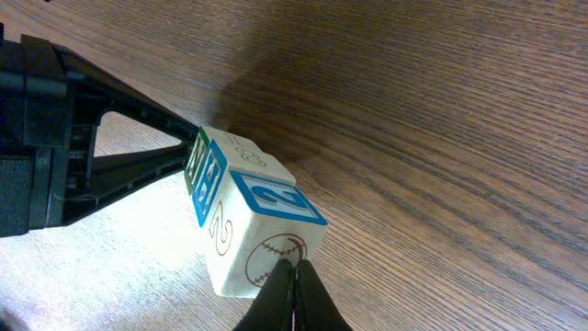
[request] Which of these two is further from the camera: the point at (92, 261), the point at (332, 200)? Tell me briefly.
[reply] The point at (92, 261) is farther.
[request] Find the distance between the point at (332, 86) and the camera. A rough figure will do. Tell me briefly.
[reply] It's 15 cm away.
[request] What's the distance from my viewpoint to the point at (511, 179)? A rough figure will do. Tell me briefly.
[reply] Roughly 12 cm from the viewpoint.
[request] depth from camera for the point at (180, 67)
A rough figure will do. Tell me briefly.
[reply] 20 cm.
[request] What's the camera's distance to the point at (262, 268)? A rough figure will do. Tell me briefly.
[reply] The camera is 9 cm from the point at (262, 268).
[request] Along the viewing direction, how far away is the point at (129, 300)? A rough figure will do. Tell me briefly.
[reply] Looks like 23 cm.
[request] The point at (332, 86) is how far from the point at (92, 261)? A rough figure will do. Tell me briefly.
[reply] Roughly 24 cm in a straight line.
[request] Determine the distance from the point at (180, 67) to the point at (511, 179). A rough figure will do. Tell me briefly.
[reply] approx 19 cm
